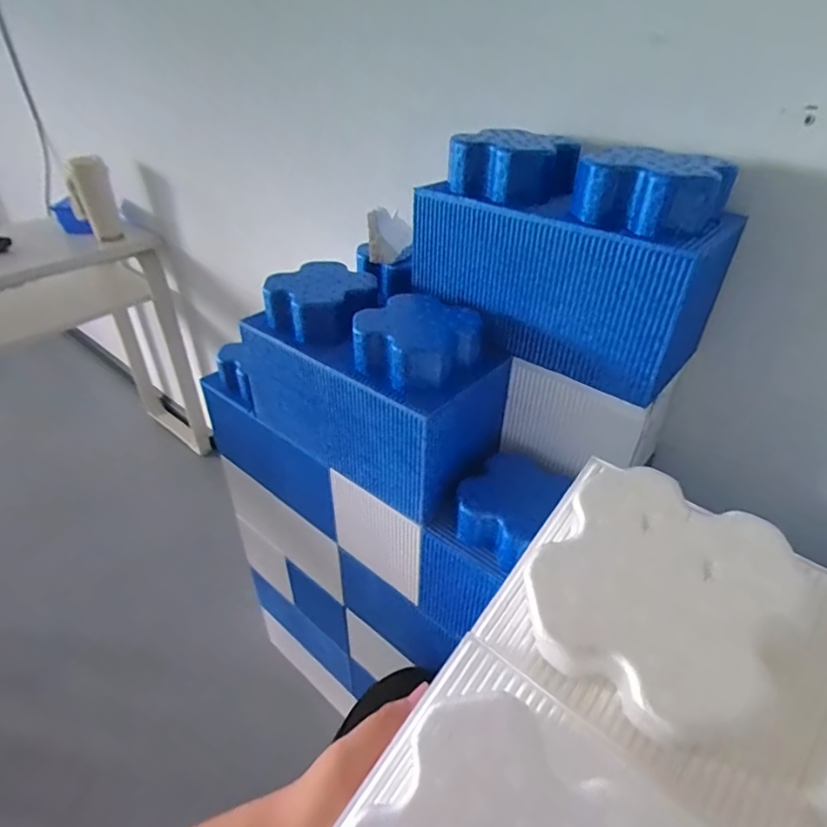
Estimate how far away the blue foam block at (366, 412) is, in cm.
61.9
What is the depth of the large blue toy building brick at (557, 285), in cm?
54.4
